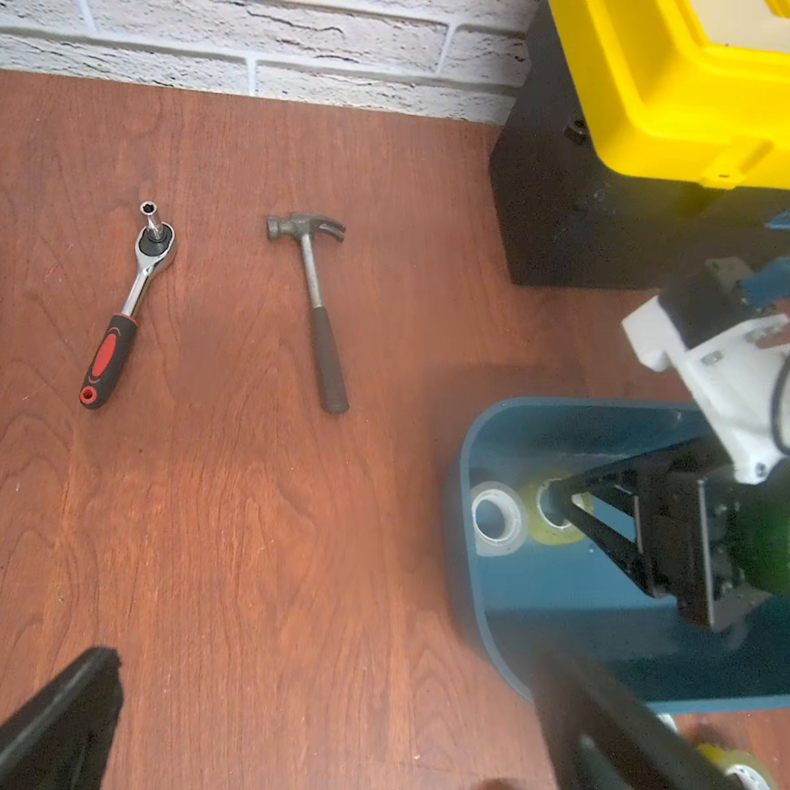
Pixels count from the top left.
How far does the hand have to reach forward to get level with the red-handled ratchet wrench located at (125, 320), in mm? The red-handled ratchet wrench located at (125, 320): 253 mm.
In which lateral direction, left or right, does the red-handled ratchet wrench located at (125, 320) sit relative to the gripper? Hmm, left.
